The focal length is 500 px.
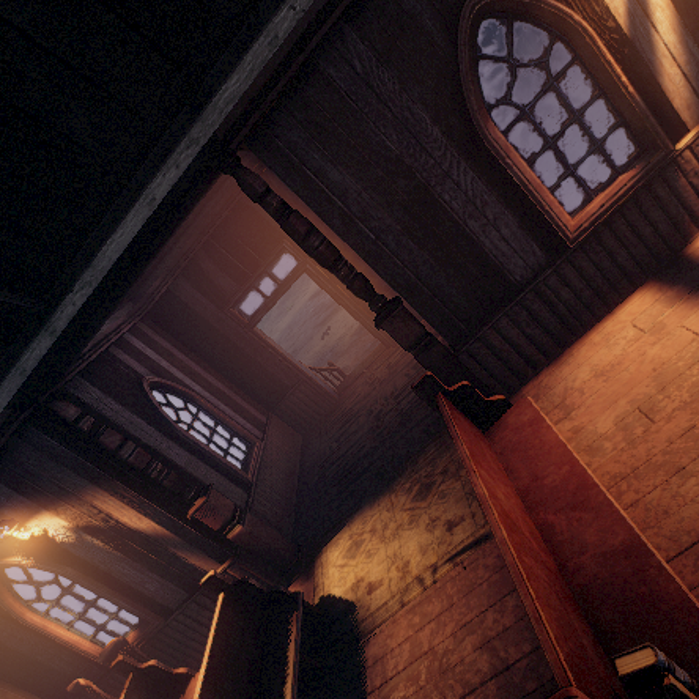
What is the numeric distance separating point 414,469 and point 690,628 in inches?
151

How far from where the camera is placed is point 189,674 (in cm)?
564

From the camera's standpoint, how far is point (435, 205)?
490 cm

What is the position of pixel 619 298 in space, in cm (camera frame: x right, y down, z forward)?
(280, -51, 524)

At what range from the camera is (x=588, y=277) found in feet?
16.9

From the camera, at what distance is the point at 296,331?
2459cm

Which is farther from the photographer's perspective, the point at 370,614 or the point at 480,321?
the point at 480,321

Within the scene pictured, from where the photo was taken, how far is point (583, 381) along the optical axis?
15.9 feet

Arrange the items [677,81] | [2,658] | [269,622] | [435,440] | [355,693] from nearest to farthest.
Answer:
[355,693] < [677,81] < [269,622] < [435,440] < [2,658]

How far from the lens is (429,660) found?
3.92 metres

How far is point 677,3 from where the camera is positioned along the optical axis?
4413 mm

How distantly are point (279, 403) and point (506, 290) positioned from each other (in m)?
5.85

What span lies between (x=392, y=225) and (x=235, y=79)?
1.82 m

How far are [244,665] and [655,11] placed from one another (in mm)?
6859

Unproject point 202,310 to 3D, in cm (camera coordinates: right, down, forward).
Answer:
(-268, -67, 929)

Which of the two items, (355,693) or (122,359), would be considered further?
(122,359)

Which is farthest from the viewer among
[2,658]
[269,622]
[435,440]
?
[2,658]

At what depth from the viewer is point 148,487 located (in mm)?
6140

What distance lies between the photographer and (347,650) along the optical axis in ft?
15.5

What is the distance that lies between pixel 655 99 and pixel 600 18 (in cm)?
86

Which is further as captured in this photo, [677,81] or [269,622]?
[269,622]

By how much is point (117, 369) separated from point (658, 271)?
23.2 ft

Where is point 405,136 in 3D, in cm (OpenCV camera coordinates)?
(50, -190, 469)
